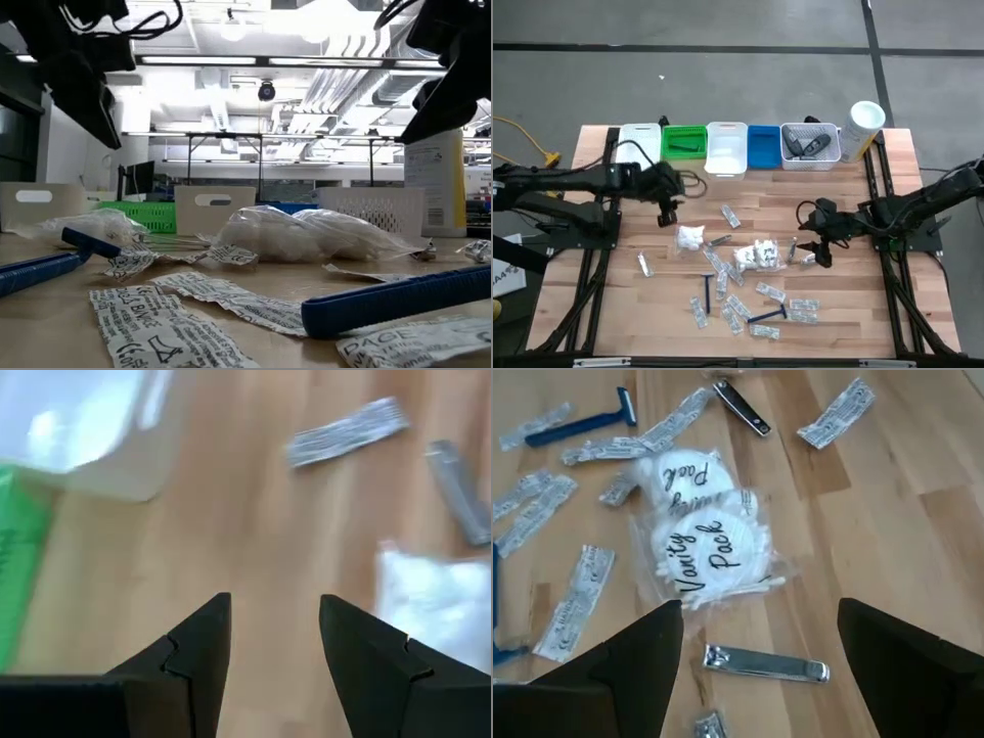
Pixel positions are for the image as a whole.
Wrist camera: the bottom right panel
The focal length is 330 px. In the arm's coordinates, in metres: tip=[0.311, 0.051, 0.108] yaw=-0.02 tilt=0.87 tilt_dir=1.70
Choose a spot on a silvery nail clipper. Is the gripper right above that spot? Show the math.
Silvery nail clipper: pixel (766, 664)
Spot straight below the gripper: (784, 667)
Gap right in the image ≈ -0.011 m
Gap up in the image ≈ 0.002 m
Image right, in the arm's axes = (cos(yaw), sin(yaw)) = (cos(-0.02), sin(-0.02)) = (1.000, -0.020)
Image up, in the arm's axes = (-sin(yaw), cos(yaw)) = (0.020, 1.000)
Move = gap right × image right + gap up × image up = -0.011 × (1.000, -0.020) + 0.002 × (0.020, 1.000) = (-0.011, 0.002) m
New position = tip + move = (0.311, 0.051) + (-0.011, 0.002) = (0.300, 0.053) m
Length of the move = √((-0.011)² + 0.002²) = 0.011 m
Lined up (within 0.02 m)? 0.011 < 0.02, so yes
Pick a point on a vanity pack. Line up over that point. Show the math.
Vanity pack: pixel (709, 554)
Spot straight below the gripper: (784, 667)
Gap right in the image ≈ -0.042 m
Gap up in the image ≈ 0.066 m
Image right, in the arm's axes = (cos(yaw), sin(yaw)) = (cos(-0.02), sin(-0.02)) = (1.000, -0.020)
Image up, in the arm's axes = (-sin(yaw), cos(yaw)) = (0.020, 1.000)
Move = gap right × image right + gap up × image up = -0.042 × (1.000, -0.020) + 0.066 × (0.020, 1.000) = (-0.041, 0.067) m
New position = tip + move = (0.311, 0.051) + (-0.041, 0.067) = (0.270, 0.118) m
Length of the move = √((-0.041)² + 0.067²) = 0.079 m
Lined up already (within 0.02 m)? 0.079 ≥ 0.02, so no
